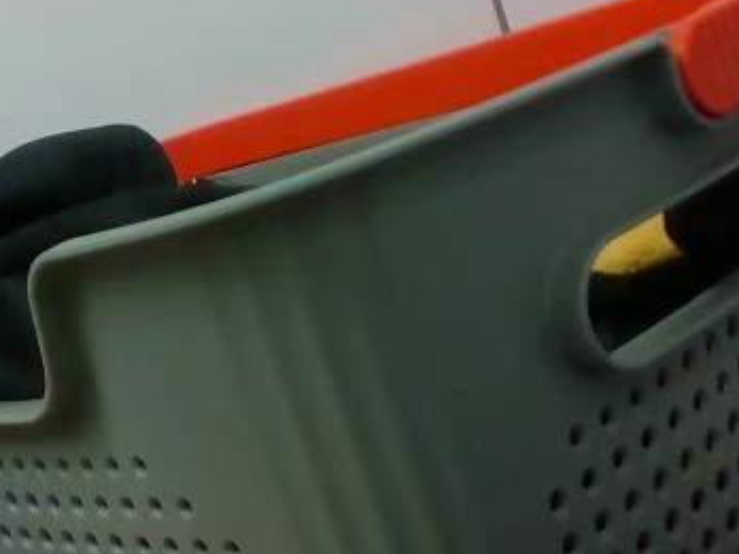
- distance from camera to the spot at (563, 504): 28.9 cm
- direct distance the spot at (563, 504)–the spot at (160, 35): 37.0 cm
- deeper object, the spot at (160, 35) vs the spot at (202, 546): the spot at (160, 35)
